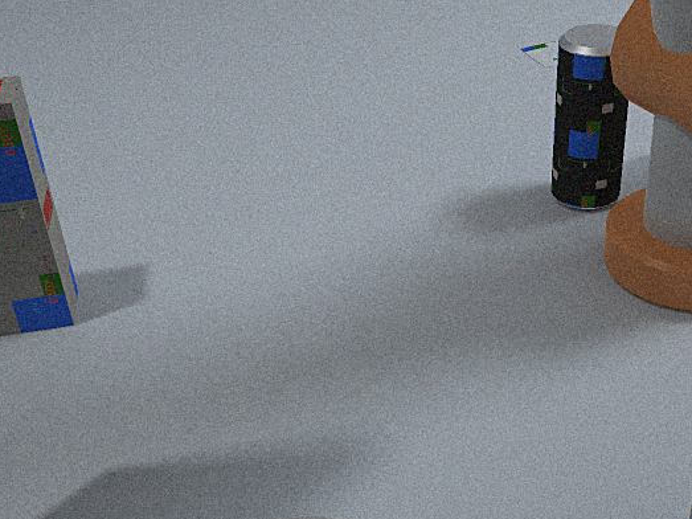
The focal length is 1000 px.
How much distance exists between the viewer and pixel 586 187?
2.477ft

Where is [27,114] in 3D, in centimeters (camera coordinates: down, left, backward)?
(-9.3, 20.4, -63.9)

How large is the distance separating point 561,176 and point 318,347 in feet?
0.80

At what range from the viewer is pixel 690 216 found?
646mm

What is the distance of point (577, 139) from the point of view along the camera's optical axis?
736 mm

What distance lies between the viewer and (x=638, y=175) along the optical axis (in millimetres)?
810

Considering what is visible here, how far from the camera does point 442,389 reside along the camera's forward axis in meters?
0.61

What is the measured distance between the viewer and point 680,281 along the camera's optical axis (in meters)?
0.65

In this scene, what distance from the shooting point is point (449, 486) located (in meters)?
0.55

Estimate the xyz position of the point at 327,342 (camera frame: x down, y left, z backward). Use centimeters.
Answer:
(5.5, 1.2, -66.2)

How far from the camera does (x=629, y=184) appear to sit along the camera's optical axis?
2.621 ft

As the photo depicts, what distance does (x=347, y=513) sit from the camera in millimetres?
540

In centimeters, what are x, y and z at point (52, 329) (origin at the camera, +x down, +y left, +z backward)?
(4.8, 20.3, -69.5)
